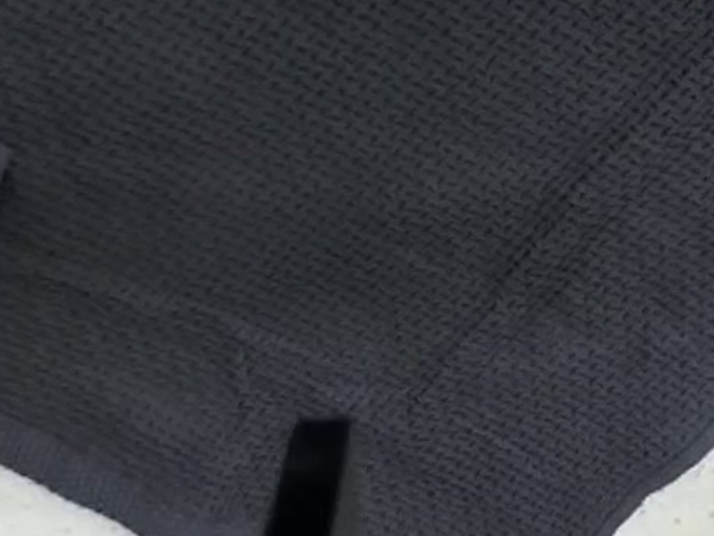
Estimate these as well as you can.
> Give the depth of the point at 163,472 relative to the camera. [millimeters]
413 millimeters
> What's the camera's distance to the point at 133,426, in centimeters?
40.6 centimeters
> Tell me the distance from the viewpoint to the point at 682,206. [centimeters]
36.3 centimeters
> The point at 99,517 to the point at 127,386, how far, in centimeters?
5.7 centimeters
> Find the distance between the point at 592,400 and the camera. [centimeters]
39.7 centimeters
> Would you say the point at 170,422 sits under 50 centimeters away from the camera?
yep
